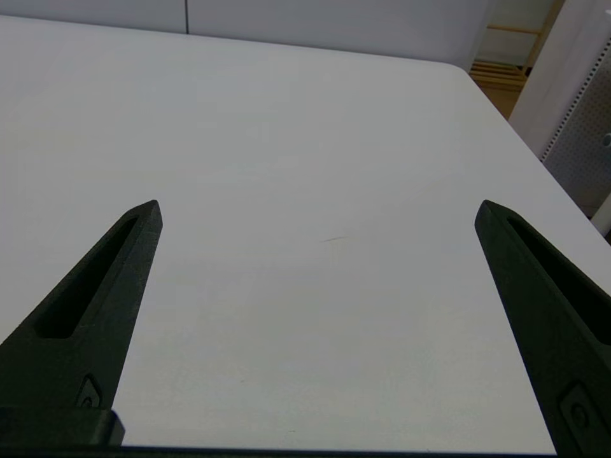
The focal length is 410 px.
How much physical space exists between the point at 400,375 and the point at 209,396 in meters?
0.092

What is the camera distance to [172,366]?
0.621 ft

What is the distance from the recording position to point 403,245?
0.923ft

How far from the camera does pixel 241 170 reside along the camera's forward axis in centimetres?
32.4

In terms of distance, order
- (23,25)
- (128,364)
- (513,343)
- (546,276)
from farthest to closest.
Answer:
(23,25) → (513,343) → (128,364) → (546,276)

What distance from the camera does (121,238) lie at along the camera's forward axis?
0.102 m

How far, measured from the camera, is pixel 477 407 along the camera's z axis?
0.647 ft

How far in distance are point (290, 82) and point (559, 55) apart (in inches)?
48.53

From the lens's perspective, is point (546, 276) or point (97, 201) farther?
point (97, 201)

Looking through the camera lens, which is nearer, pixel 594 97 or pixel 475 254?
pixel 475 254

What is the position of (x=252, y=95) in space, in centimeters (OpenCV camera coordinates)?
(-5.8, -14.4, 43.9)

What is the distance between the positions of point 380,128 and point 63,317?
37.5 cm

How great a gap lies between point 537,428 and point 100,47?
571 mm

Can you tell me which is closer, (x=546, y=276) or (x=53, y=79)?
(x=546, y=276)

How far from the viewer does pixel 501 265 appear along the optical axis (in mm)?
114

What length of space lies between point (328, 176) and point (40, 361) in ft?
0.924

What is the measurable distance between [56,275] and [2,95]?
0.868ft

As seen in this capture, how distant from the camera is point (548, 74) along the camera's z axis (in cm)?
137.9

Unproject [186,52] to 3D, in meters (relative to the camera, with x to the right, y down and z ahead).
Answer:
(-0.152, -0.225, 0.514)

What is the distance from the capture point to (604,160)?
4.595ft

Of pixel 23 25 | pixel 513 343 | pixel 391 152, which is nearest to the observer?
pixel 513 343

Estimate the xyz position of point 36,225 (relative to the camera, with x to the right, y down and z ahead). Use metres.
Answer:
(-0.170, -0.002, 0.247)

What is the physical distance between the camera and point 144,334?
20.0cm
